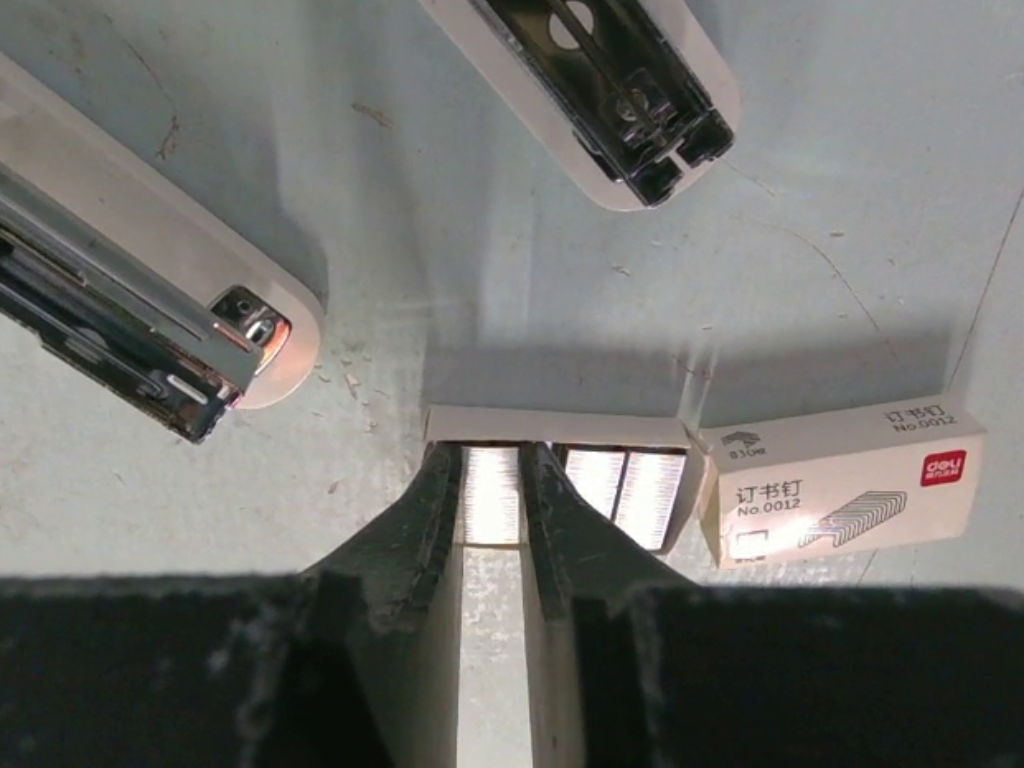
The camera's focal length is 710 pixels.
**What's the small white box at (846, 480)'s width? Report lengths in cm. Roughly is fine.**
Around 3 centimetres across.

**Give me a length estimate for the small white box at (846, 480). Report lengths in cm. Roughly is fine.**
Roughly 5 centimetres at its longest.

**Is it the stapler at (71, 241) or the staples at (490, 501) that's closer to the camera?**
The stapler, it seems.

